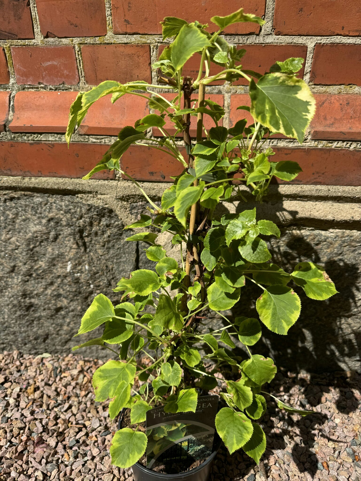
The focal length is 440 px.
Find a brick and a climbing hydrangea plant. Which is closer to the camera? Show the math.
Brick: at (193, 118), depth ≈ 84.1 cm
Climbing hydrangea plant: at (204, 244), depth ≈ 64.2 cm
Comparison: 64.2 < 84.1
Closer to the camera: climbing hydrangea plant
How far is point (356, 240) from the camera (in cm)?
89.0
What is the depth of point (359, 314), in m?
0.960
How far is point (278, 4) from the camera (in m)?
0.736
